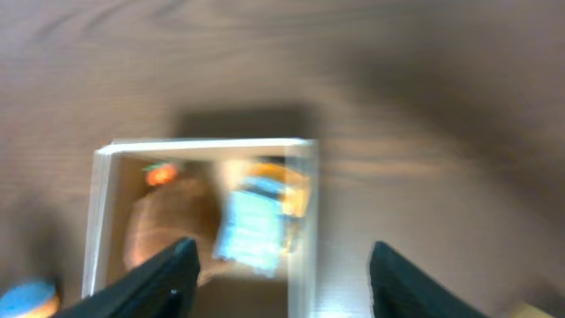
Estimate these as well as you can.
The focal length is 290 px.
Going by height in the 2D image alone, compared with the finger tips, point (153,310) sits lower.
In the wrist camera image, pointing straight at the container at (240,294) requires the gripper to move down.
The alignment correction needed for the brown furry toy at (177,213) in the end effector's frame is 4 inches to the left and 4 inches down.
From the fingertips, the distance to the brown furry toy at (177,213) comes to 8 inches.
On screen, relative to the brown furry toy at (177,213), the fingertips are lower.
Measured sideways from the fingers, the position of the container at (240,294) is 2 inches to the left.
